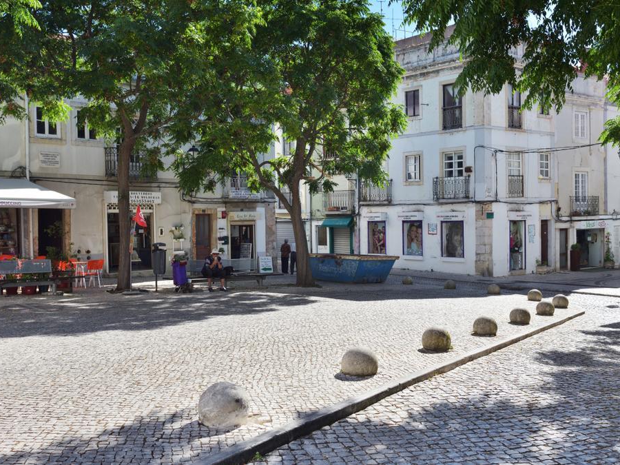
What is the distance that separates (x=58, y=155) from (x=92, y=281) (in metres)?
4.78

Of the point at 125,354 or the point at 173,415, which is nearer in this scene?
the point at 173,415

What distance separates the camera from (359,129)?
21.2 metres

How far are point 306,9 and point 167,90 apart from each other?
4865 mm

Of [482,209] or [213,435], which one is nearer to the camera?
[213,435]

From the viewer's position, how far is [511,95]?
99.4ft

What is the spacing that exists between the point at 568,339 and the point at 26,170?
61.0 ft

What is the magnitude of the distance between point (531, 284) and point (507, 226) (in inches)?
175

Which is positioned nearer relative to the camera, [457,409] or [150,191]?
[457,409]

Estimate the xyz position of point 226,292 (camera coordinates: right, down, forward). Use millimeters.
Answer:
(-2304, 1667, 20361)

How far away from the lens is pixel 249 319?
1373cm

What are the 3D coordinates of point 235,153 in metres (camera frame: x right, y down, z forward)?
(-2.15, -2.29, 21.11)

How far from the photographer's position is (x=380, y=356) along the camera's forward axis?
31.9 ft

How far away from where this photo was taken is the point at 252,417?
6.52 m

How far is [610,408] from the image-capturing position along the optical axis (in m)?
7.02

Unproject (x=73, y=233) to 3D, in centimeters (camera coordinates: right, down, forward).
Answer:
(-819, 2, 2559)

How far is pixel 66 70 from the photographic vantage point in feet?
56.5

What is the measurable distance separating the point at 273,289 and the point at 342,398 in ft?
47.1

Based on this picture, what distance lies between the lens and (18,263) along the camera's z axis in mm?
18341

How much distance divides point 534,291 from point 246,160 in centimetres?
903

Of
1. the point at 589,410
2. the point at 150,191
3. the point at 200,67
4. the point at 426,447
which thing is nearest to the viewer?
the point at 426,447

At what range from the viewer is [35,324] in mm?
12949

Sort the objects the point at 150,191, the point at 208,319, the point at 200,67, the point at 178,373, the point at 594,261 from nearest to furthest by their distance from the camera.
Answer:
1. the point at 178,373
2. the point at 208,319
3. the point at 200,67
4. the point at 150,191
5. the point at 594,261
